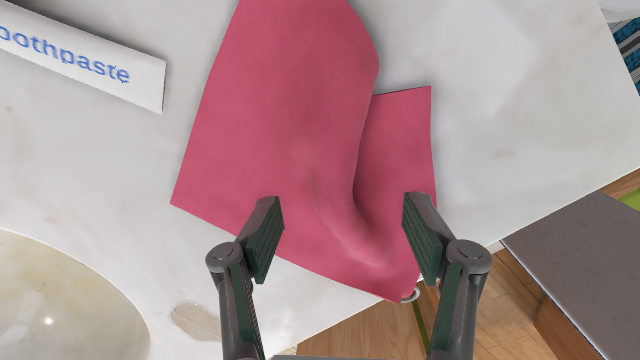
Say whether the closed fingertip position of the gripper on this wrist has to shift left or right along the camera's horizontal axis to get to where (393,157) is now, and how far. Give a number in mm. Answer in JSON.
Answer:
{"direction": "right", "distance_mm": 37}

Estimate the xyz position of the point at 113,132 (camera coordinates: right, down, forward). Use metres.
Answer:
(-0.149, -0.034, 0.168)

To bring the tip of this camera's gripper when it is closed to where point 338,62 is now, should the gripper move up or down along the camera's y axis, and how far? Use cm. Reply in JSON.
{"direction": "up", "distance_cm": 8.1}

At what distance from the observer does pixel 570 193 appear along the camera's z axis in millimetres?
162

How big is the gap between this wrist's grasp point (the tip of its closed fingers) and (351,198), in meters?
0.014

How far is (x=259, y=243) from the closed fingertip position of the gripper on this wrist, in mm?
48

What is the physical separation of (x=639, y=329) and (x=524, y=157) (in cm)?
36.8

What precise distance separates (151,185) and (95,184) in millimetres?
49

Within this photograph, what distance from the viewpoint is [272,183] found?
0.567 feet

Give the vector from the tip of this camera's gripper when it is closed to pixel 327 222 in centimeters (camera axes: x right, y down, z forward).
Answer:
(-0.7, 0.5, 1.7)

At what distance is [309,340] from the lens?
1519 millimetres

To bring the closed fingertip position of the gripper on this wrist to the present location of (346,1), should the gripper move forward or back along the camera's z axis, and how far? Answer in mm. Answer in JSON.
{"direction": "back", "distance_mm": 19}

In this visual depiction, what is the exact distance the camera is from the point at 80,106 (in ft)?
0.529

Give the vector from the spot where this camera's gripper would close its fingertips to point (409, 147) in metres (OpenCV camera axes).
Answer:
(0.046, -0.044, 0.016)

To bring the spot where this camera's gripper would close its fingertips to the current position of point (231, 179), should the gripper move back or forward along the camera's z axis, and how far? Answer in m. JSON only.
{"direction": "forward", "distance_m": 0.040}

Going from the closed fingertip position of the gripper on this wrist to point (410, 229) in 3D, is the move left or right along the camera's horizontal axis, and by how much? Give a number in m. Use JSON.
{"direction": "right", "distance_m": 0.036}

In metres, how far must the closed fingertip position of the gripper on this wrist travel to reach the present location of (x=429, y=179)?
0.072

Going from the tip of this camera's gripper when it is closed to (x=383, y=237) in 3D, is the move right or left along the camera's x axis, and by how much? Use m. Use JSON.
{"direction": "right", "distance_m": 0.037}

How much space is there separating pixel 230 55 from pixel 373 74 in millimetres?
82

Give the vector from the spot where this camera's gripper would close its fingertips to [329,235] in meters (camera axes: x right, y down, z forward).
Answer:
(-0.004, 0.023, 0.056)
